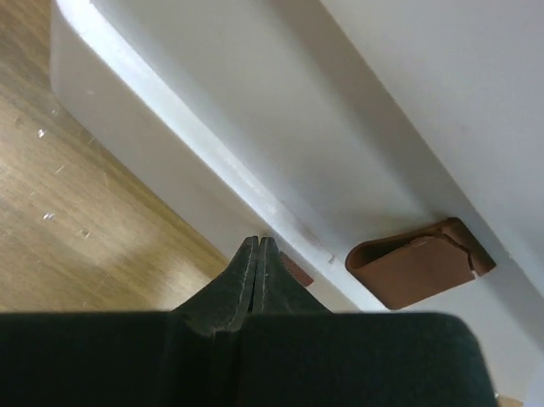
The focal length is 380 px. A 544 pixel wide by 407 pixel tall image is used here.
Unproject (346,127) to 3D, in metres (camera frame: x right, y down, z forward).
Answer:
(0.018, -0.019, 0.093)

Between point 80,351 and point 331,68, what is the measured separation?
0.235 feet

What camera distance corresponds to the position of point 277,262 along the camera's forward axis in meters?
0.11

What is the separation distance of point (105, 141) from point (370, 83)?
140 mm

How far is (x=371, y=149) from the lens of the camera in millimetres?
94

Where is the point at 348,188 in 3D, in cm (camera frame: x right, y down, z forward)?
(2.2, -0.4, 11.0)

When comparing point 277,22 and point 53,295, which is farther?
point 53,295

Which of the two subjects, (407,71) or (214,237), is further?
(214,237)

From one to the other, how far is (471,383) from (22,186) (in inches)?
7.35

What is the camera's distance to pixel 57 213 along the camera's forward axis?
172 millimetres

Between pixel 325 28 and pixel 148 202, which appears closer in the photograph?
pixel 325 28

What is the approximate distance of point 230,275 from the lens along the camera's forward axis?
10.4cm

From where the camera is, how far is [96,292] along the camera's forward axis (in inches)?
6.97

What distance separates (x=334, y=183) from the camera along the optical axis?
0.369 feet

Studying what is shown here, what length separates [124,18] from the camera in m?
0.11

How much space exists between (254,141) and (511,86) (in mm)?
72

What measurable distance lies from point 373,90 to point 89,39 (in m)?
0.09

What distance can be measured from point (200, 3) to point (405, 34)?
1.96 inches

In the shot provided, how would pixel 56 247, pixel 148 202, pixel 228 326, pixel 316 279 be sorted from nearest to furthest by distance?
pixel 228 326 < pixel 316 279 < pixel 56 247 < pixel 148 202

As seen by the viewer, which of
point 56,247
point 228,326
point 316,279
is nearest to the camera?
point 228,326

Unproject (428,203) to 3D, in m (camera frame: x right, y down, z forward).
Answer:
(0.040, 0.000, 0.097)

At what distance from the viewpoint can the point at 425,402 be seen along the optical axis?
0.03m

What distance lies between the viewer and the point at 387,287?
114 millimetres
